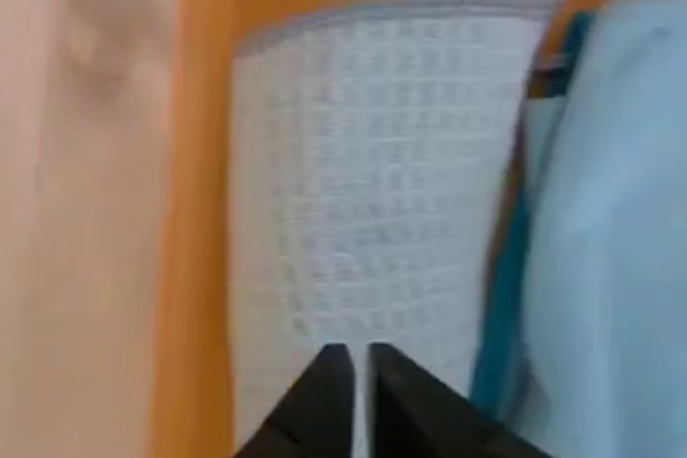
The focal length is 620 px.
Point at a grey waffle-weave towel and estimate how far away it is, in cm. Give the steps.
Location: (373, 207)
Edges: (229, 217), (495, 217)
Size in pixels = 495 - 229 = 266 px
Physical size ≈ 7.4 cm
Distance = focal length × physical size / size in pixels = 620 × 7.4 / 266 = 17.2 cm
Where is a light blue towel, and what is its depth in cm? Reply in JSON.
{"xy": [649, 207], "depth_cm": 17.0}
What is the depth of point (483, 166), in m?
0.168
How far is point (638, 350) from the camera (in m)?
0.167
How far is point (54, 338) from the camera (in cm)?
20.3
